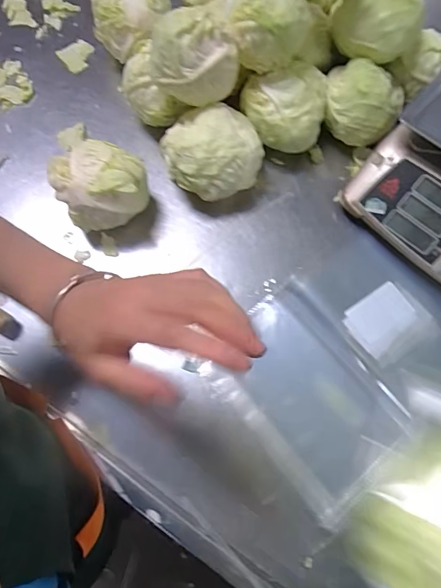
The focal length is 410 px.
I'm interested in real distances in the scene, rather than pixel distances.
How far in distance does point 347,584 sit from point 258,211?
0.50 m

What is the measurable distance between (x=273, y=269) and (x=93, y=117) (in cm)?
40.5

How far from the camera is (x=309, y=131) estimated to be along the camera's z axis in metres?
0.60

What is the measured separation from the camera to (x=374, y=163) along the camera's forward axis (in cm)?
59.0

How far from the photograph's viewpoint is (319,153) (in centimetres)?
65.3

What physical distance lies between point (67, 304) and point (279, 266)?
1.247 feet

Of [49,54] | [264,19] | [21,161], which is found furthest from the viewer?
[49,54]

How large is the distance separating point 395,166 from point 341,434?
0.38 meters

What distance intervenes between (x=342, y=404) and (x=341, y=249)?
0.730ft

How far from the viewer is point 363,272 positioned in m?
0.59

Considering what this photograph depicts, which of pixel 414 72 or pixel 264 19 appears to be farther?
pixel 414 72

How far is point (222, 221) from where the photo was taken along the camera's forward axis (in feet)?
2.08

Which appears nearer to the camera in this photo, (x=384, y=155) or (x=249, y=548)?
(x=249, y=548)

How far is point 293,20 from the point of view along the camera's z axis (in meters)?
0.50

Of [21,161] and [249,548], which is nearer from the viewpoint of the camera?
[249,548]

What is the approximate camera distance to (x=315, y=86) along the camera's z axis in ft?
1.92

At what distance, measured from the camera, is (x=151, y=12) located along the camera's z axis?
62.6 cm

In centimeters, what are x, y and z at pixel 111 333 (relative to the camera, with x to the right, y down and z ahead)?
(-6.3, 2.2, 24.4)

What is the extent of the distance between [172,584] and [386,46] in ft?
4.52

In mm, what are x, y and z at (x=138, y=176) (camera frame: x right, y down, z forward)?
(-108, -156, 536)

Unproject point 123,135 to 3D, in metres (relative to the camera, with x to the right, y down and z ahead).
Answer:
(-0.163, -0.269, 0.681)

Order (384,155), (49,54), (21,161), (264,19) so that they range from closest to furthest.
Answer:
(264,19) < (384,155) < (21,161) < (49,54)

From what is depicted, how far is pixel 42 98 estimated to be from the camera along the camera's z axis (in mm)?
702
